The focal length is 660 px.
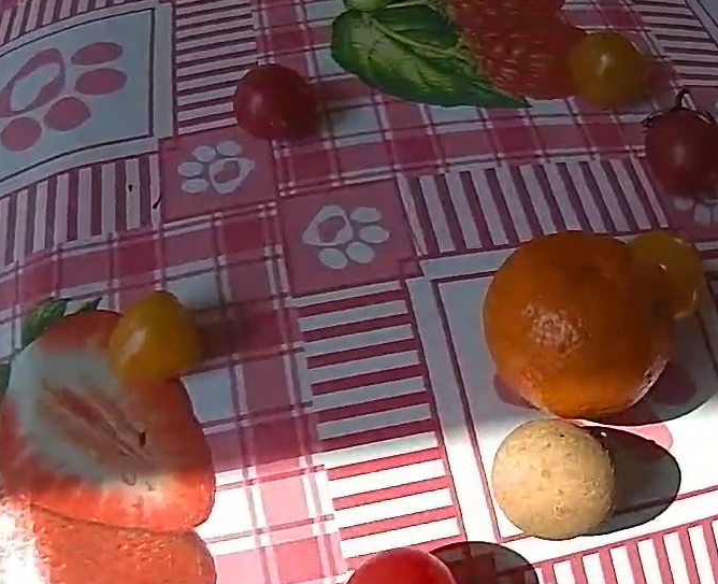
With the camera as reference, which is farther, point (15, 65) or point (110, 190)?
point (15, 65)

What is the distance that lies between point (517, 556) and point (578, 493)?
1.05 inches

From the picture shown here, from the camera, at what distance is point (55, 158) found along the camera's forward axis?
6.82 inches

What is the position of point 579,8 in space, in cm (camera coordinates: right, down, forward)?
(7.1, -9.9, 20.2)

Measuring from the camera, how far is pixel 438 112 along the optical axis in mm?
177

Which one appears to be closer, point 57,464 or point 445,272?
point 57,464

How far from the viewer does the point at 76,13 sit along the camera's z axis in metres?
0.204

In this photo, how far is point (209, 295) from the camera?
0.498 feet

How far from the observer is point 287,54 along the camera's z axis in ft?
0.621

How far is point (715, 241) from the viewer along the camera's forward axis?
160 millimetres

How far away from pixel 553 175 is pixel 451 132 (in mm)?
29

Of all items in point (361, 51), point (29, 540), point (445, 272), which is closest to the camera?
point (29, 540)

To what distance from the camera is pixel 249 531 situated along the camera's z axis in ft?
0.417

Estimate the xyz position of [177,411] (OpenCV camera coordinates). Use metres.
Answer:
(-0.039, 0.025, 0.139)

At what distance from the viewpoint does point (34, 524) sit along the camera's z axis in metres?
0.127

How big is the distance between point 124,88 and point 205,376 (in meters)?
0.098

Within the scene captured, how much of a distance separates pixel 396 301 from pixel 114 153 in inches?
3.50

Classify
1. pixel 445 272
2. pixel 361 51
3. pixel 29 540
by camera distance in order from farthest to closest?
pixel 361 51
pixel 445 272
pixel 29 540

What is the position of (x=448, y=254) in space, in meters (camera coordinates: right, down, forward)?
(0.021, -0.009, 0.156)

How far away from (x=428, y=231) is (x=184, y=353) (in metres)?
0.063

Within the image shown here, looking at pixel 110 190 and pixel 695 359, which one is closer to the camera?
pixel 695 359

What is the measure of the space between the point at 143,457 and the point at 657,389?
0.116 metres

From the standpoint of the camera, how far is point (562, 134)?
0.175 m
